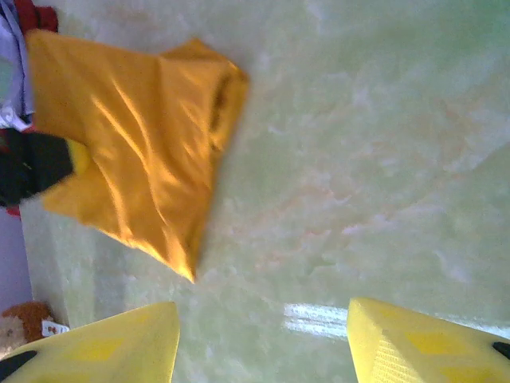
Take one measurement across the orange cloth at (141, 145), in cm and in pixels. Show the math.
Actual size ≈ 19.5 cm
Edge pixels: (36, 116), (216, 166)
Size in pixels = √((216 - 36)² + (166 - 116)²) = 187 px
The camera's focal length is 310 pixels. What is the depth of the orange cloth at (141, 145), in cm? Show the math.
Depth = focal length × actual size / size in pixels = 310 × 19.5 / 187 = 32.3 cm
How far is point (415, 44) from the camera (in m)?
0.205
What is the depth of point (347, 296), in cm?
24.9
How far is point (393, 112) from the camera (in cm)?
21.7
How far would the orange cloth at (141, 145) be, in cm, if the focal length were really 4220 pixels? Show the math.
Depth = focal length × actual size / size in pixels = 4220 × 19.5 / 187 = 440.1 cm
